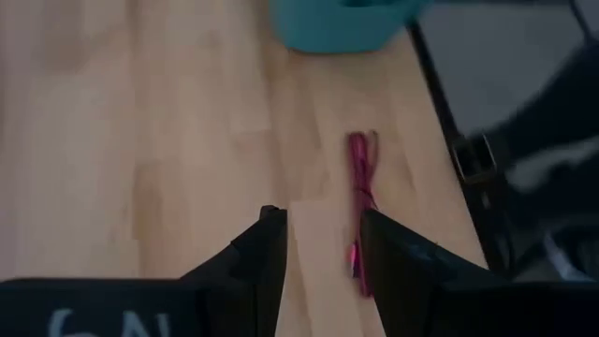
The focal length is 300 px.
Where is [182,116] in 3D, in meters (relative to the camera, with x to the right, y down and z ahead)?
(-0.121, -0.056, 0.307)

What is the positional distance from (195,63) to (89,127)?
122 mm

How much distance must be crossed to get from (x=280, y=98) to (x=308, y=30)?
76 mm

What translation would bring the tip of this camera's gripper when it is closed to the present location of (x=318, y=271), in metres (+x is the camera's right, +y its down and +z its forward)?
(0.006, 0.076, 0.179)

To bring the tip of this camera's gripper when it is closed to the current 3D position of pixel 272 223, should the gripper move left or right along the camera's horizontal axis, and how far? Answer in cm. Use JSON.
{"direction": "left", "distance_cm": 1.9}

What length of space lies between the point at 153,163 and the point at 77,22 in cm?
17.8

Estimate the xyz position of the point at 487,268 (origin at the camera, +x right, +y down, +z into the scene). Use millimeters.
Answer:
(200, 104, 323)

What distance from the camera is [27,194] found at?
0.26m

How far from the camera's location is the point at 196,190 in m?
0.29

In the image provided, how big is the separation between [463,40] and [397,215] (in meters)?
0.27

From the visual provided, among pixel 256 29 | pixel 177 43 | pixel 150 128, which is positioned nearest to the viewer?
pixel 150 128

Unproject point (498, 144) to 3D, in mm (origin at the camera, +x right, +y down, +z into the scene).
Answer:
(214, -29, 327)

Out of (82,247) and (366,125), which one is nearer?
(82,247)

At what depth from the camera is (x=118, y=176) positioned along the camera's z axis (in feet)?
0.91

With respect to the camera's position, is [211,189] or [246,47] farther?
[246,47]

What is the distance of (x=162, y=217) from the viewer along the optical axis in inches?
10.80

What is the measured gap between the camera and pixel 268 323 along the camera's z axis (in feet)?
0.24

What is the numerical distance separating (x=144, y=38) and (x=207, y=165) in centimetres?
16.0

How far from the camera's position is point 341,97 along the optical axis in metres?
0.35

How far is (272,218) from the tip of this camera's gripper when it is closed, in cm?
2.6

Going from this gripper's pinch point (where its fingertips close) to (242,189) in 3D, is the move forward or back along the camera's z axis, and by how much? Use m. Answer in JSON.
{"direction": "forward", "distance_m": 0.187}

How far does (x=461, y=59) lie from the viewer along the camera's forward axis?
403mm

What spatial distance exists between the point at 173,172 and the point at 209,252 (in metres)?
0.08

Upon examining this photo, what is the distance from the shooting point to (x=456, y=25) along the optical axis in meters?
0.42

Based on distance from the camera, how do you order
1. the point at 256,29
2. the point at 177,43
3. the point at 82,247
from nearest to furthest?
the point at 82,247 → the point at 177,43 → the point at 256,29

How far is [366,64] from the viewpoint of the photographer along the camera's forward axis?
37.4cm

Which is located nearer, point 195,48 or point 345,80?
point 195,48
